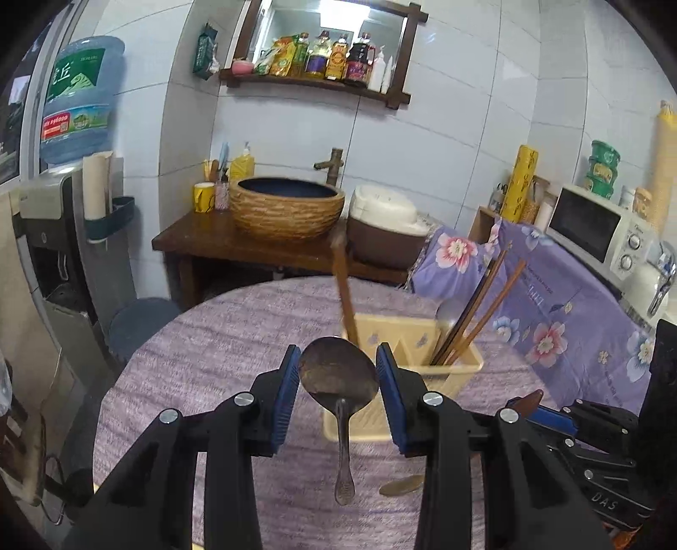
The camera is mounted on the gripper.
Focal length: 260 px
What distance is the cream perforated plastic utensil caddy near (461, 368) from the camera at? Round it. 0.22 metres.
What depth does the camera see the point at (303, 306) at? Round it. 0.51 metres.
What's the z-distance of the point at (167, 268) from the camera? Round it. 0.76 metres.
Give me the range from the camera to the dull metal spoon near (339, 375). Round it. 0.12 metres.
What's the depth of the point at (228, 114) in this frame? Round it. 0.85 metres.
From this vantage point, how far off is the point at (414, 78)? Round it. 0.81 metres.
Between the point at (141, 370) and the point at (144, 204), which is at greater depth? The point at (144, 204).
